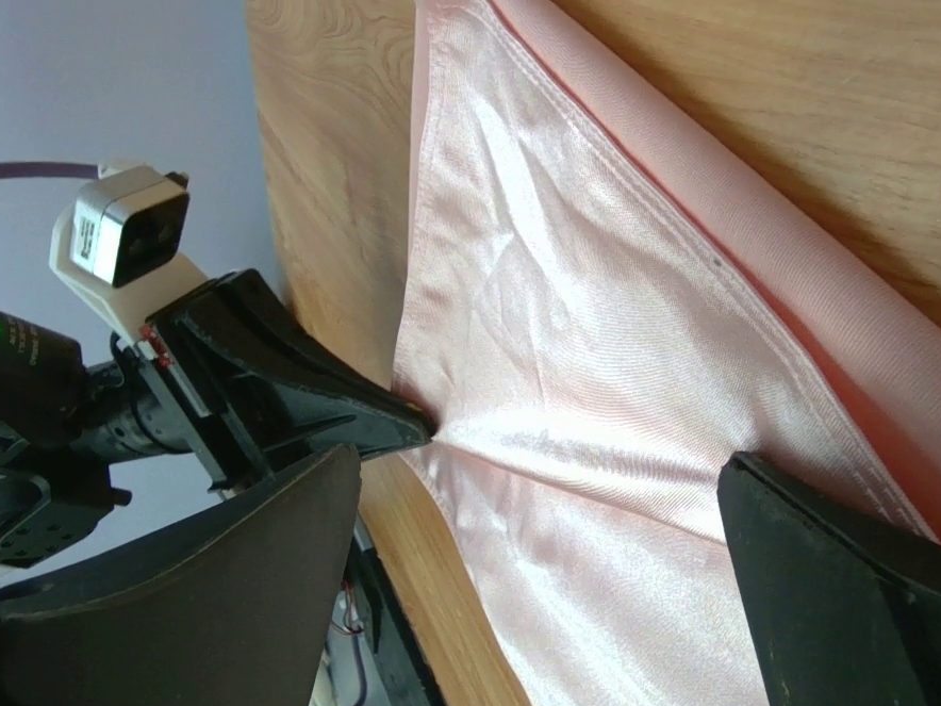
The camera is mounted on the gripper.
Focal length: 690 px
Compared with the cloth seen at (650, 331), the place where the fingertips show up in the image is lower.
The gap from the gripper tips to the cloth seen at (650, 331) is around 43 millimetres.
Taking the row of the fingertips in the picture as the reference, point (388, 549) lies below it.
